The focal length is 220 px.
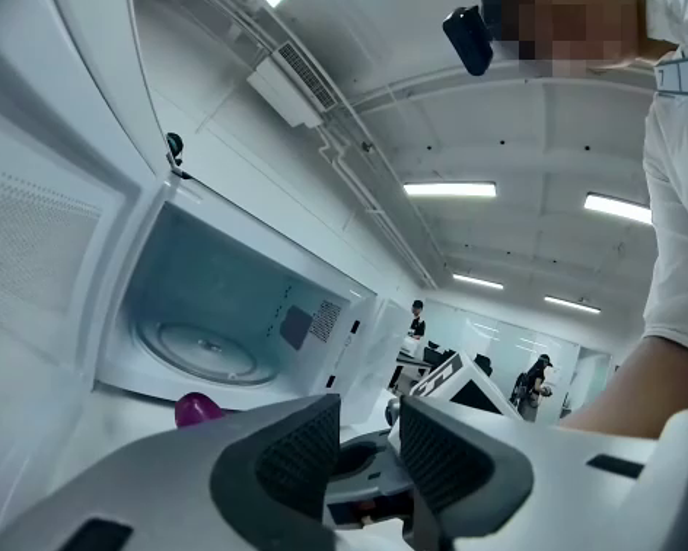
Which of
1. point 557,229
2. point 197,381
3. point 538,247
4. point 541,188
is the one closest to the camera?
point 197,381

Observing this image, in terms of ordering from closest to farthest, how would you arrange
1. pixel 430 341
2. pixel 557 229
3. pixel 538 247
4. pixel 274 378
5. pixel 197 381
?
pixel 197 381 → pixel 274 378 → pixel 557 229 → pixel 538 247 → pixel 430 341

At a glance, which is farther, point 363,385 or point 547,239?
point 547,239

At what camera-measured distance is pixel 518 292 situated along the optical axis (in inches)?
172.97

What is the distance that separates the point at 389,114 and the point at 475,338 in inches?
193.63

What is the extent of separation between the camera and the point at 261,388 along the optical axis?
11.62 inches

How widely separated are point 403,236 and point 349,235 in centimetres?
105.5

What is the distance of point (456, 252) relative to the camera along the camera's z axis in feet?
16.40

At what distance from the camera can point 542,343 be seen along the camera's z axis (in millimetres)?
3627

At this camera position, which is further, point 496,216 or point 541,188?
point 496,216

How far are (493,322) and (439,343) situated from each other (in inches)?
56.51

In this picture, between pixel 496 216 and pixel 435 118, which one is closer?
pixel 435 118

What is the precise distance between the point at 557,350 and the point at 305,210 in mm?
5888

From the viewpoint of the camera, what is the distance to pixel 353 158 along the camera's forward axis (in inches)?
124.71

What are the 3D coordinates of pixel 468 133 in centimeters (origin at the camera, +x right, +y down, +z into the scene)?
(152.2, -185.8, 229.3)

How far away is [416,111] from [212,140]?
2.46 metres

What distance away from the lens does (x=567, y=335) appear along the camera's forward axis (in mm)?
3351

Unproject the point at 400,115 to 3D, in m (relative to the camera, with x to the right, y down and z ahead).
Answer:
(0.693, -2.170, 2.575)

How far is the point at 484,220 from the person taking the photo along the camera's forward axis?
3.62m

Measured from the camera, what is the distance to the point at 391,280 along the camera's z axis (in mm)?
5115

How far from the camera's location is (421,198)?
402.1 cm

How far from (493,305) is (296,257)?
18.904 feet

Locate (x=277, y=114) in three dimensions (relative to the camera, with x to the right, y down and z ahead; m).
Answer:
(-0.916, -2.127, 2.576)
